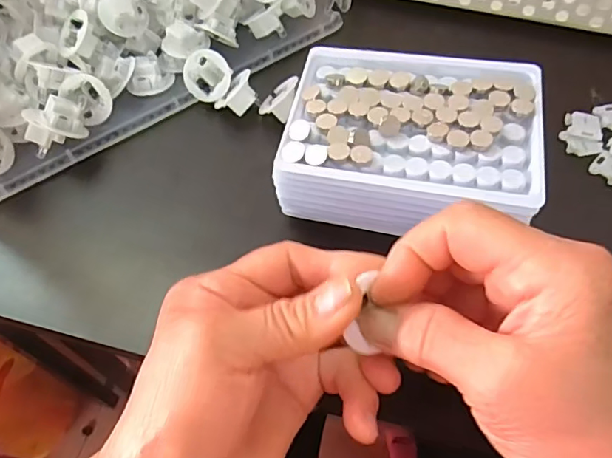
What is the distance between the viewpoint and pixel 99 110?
0.353 meters

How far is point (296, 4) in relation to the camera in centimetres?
38.5

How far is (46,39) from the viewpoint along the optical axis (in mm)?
365

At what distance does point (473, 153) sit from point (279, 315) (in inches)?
5.32

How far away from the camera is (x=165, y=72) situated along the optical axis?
376mm

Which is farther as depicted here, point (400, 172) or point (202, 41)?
point (202, 41)

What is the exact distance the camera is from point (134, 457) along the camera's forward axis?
192 millimetres

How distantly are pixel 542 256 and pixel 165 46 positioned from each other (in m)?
0.299

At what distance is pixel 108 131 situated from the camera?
351mm

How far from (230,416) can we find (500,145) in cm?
18.6

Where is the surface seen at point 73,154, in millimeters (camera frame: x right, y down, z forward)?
(-151, -49, 346)

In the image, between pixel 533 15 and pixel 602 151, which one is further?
pixel 533 15

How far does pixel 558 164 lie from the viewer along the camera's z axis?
1.063ft

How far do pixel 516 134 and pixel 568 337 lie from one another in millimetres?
145

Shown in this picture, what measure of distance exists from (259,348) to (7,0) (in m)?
0.312

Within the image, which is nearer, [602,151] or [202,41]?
[602,151]

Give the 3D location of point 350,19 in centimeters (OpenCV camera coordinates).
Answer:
(3.5, -16.3, 41.5)

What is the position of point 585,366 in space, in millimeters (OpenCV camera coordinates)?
(83, 41, 158)

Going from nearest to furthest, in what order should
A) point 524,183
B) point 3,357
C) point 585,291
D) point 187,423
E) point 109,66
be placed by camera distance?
point 585,291 → point 187,423 → point 524,183 → point 109,66 → point 3,357

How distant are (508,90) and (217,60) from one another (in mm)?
184

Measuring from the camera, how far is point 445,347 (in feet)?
0.608

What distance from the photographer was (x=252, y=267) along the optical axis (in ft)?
0.754

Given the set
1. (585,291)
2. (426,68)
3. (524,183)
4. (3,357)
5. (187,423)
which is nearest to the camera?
(585,291)
